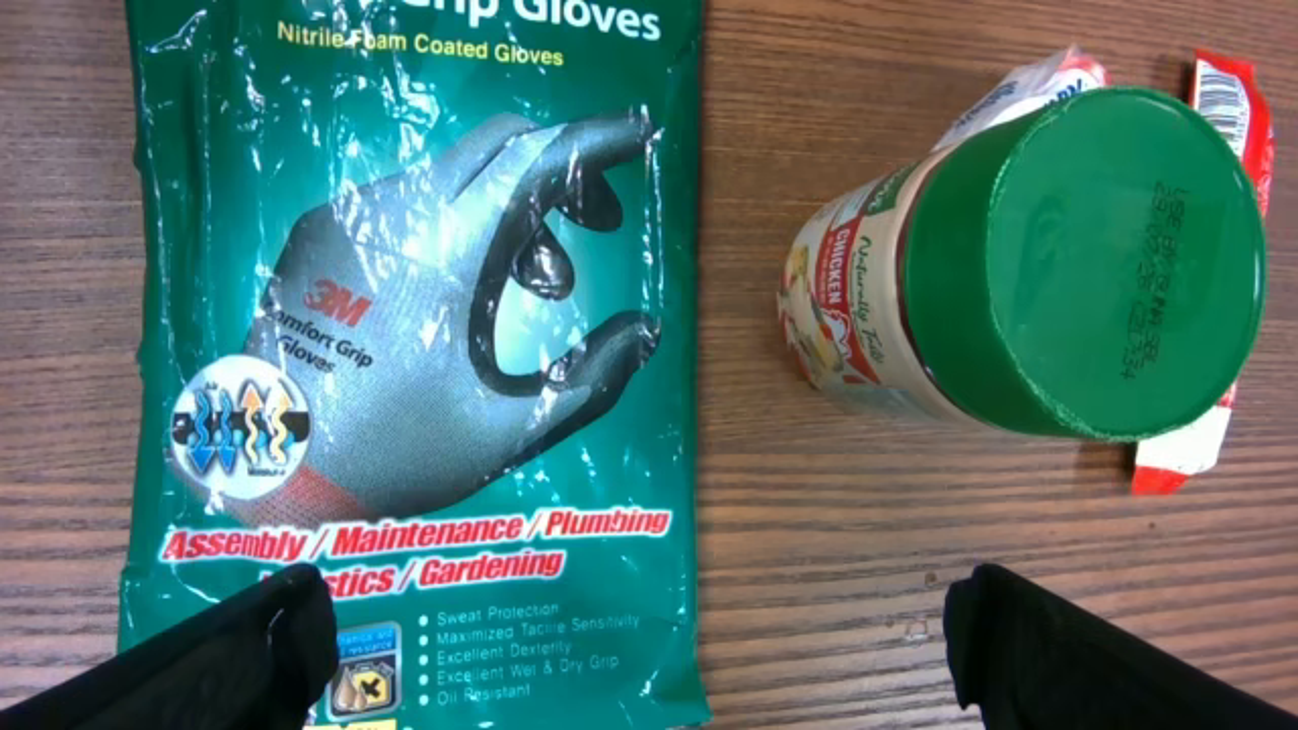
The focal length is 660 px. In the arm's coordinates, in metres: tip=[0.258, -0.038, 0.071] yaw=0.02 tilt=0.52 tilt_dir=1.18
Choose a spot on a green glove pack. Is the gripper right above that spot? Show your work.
Green glove pack: at (416, 159)
Going straight down, the gripper lands at: (581, 505)
Error right in the image ~ -0.040 m
Error up in the image ~ 0.084 m
Image right, in the arm's axes = (cos(yaw), sin(yaw)) = (cos(0.02), sin(0.02)) = (1.000, 0.020)
Image up, in the arm's axes = (-sin(yaw), cos(yaw)) = (-0.020, 1.000)
Move = error right * image right + error up * image up = -0.040 * (1.000, 0.020) + 0.084 * (-0.020, 1.000) = (-0.042, 0.083) m
Goal = tip + move = (0.258, -0.038) + (-0.042, 0.083) = (0.216, 0.045) m
Length of the move = sqrt((-0.042)**2 + 0.083**2) = 0.093 m
Lined up (within 0.02 m)? 0.093 >= 0.02, so no
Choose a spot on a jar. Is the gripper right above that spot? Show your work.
Jar: at (1025, 284)
Going straight down, the gripper lands at: (581, 505)
Error right in the image ~ 0.070 m
Error up in the image ~ 0.050 m
Image right, in the arm's axes = (cos(yaw), sin(yaw)) = (cos(0.02), sin(0.02)) = (1.000, 0.020)
Image up, in the arm's axes = (-sin(yaw), cos(yaw)) = (-0.020, 1.000)
Move = error right * image right + error up * image up = 0.070 * (1.000, 0.020) + 0.050 * (-0.020, 1.000) = (0.069, 0.051) m
Goal = tip + move = (0.258, -0.038) + (0.069, 0.051) = (0.327, 0.013) m
Length of the move = sqrt(0.069**2 + 0.051**2) = 0.086 m
Lined up (within 0.02 m)? 0.086 >= 0.02, so no
